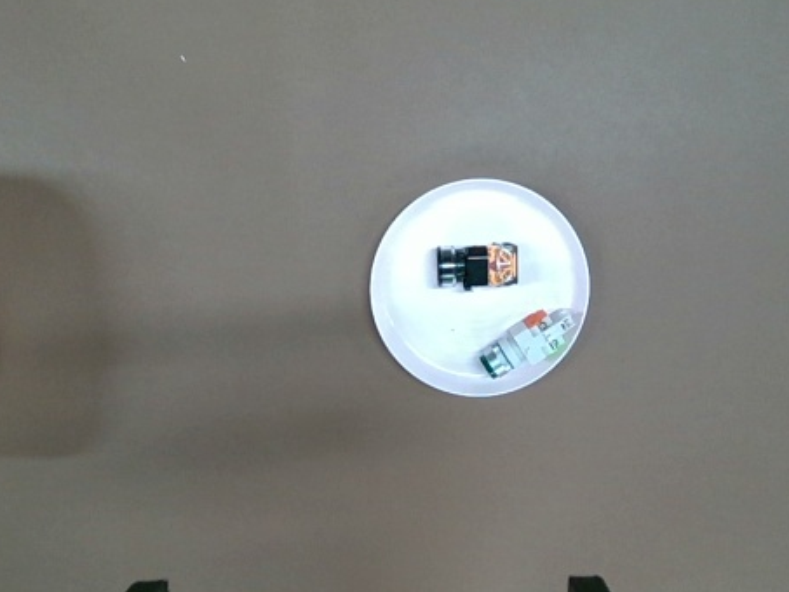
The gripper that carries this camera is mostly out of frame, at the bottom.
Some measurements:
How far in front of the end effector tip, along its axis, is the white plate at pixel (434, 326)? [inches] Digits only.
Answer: 17.1
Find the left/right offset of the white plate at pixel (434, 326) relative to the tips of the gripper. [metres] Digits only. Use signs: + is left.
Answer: -0.033
